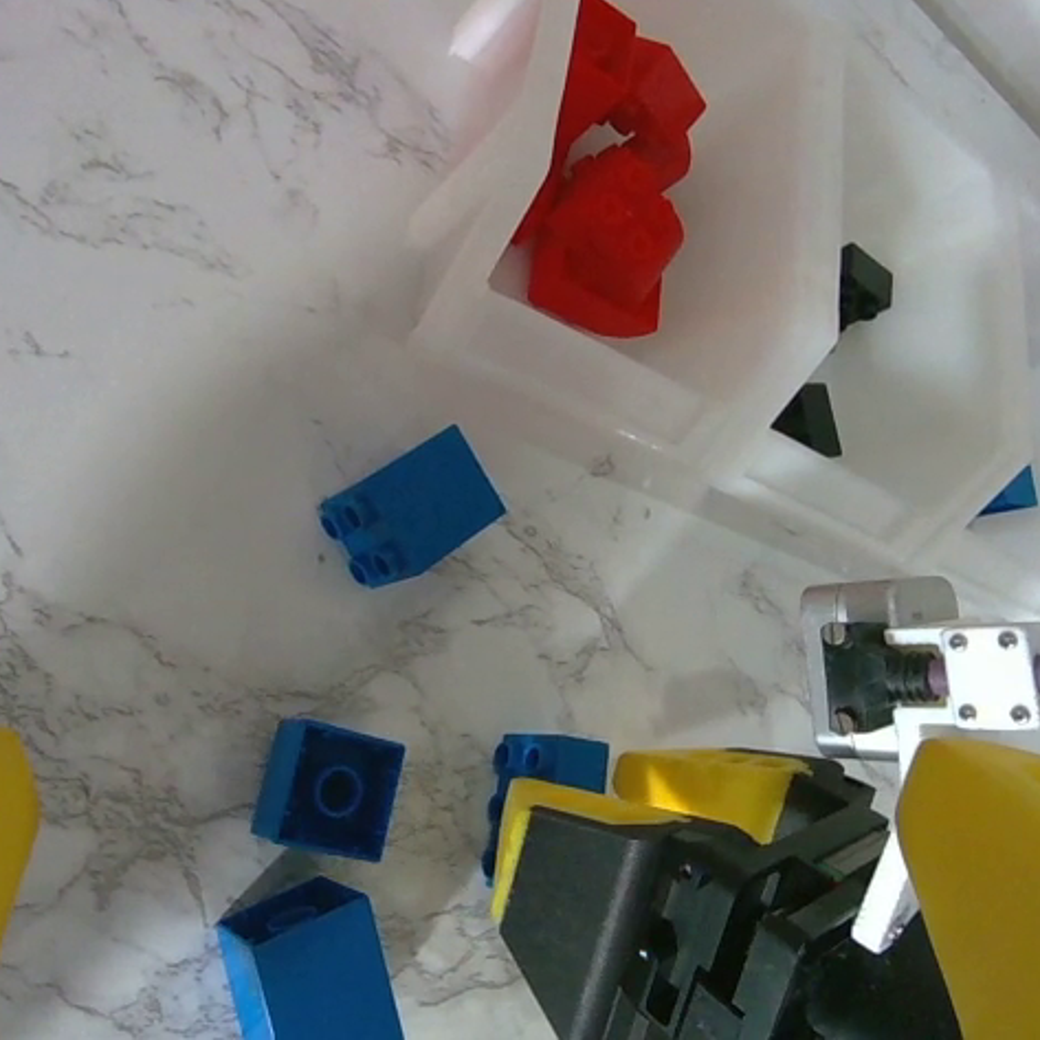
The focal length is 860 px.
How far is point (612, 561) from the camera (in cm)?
32.4
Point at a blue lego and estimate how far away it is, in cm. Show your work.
Pixel: (399, 522)
Edges: (349, 551), (483, 471)
Apparent size = √((483 - 349)² + (551 - 471)²) = 156 px
True size ≈ 4.7 cm
Depth = focal length · true size / apparent size = 860 · 4.7 / 156 = 25.9 cm
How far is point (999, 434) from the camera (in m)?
0.339
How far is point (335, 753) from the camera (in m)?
0.232
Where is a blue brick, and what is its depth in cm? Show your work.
Pixel: (306, 964)
Edges: (232, 989), (382, 953)
Apparent size = √((382 - 232)² + (989 - 953)²) = 154 px
True size ≈ 3.9 cm
Depth = focal length · true size / apparent size = 860 · 3.9 / 154 = 21.8 cm
